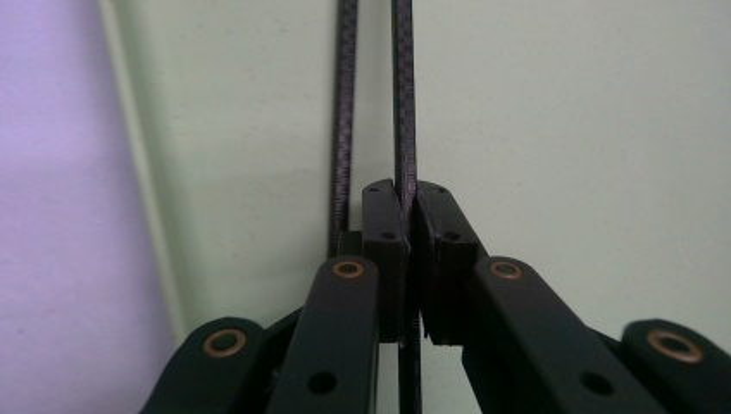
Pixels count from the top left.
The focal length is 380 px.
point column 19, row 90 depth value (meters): 0.085
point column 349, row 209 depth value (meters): 0.098
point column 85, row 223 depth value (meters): 0.085
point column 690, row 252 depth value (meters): 0.168
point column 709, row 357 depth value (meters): 0.054
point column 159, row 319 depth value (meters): 0.088
